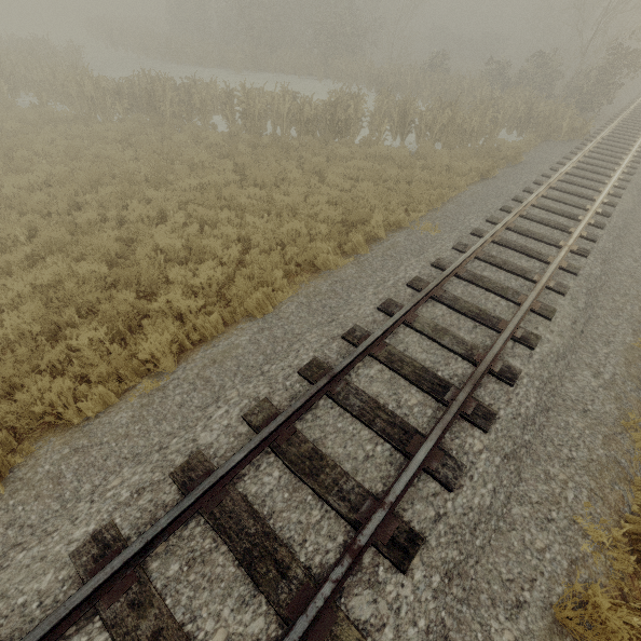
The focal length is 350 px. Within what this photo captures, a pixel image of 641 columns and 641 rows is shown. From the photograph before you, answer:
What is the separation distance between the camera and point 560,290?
703 cm

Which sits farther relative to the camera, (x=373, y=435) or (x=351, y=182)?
(x=351, y=182)

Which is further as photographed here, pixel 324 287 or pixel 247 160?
pixel 247 160

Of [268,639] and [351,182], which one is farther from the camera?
[351,182]

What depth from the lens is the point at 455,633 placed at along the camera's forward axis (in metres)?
3.25

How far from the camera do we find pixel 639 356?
6186 mm

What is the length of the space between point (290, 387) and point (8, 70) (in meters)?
24.2

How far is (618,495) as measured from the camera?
439 centimetres

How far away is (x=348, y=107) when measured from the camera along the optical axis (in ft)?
52.7

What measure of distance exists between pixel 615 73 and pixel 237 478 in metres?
28.6

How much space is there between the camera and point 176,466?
13.3 feet

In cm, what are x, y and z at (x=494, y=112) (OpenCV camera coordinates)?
(915, -1093, 1794)

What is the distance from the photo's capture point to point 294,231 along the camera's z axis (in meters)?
8.48

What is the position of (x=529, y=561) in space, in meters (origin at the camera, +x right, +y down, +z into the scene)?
(2.22, 2.56, 3.70)

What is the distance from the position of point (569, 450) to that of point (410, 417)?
7.10 feet

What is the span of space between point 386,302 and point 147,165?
373 inches

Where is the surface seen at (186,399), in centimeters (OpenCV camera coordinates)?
(-189, 111, 489)

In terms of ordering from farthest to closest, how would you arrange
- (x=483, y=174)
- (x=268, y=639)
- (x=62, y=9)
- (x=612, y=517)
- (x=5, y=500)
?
(x=62, y=9) > (x=483, y=174) > (x=612, y=517) > (x=5, y=500) > (x=268, y=639)

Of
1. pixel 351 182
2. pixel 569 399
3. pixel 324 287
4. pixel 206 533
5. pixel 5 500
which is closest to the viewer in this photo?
pixel 206 533

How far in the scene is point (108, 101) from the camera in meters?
15.5

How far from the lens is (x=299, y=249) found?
825 centimetres

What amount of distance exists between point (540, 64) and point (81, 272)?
30.7 m
